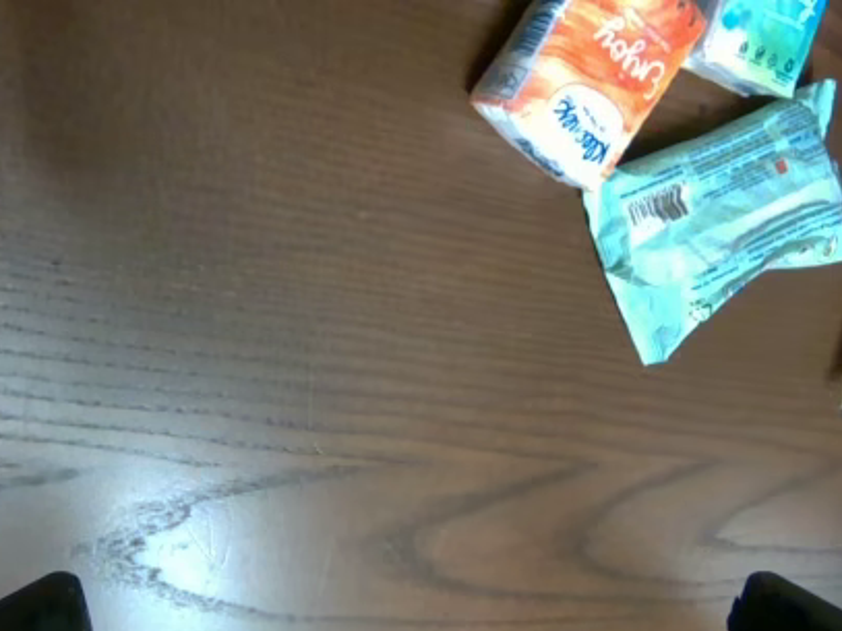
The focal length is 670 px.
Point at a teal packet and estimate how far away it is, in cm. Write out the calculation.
Location: (718, 209)
Edges: (606, 279), (839, 180)
Size in the image = sqrt((839 - 606)^2 + (279 - 180)^2) = 253 px
Real size ≈ 10.3 cm
Depth = focal length * real size / size in the image = 670 * 10.3 / 253 = 27.3 cm
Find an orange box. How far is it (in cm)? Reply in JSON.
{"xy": [576, 81], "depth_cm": 21.8}
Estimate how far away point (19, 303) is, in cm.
20.5
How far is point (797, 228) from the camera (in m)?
0.269
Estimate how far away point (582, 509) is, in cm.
32.9
